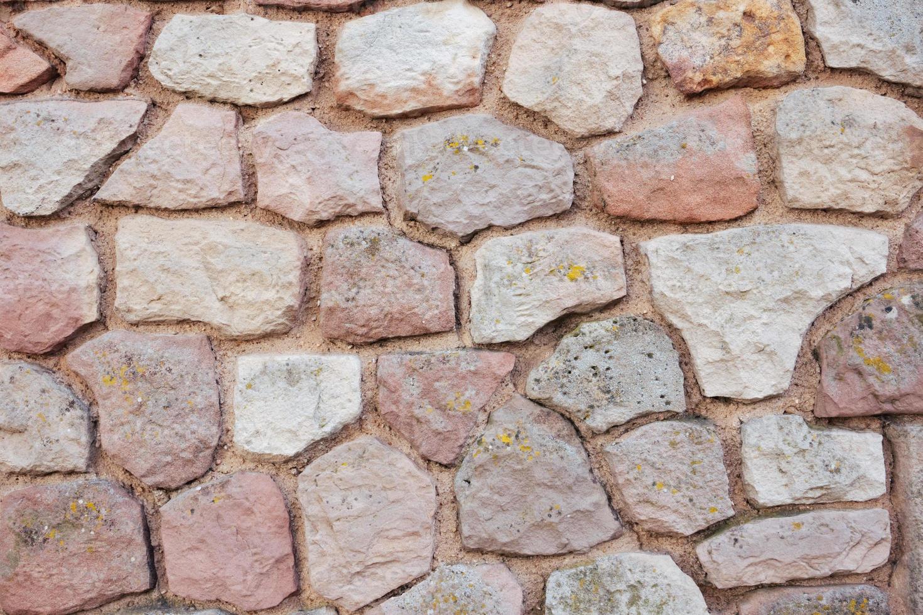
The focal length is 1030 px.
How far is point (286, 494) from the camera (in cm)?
165.2
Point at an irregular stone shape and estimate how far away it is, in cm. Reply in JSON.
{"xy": [755, 296], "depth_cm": 159.2}
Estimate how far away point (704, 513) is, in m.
1.588
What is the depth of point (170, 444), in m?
1.641
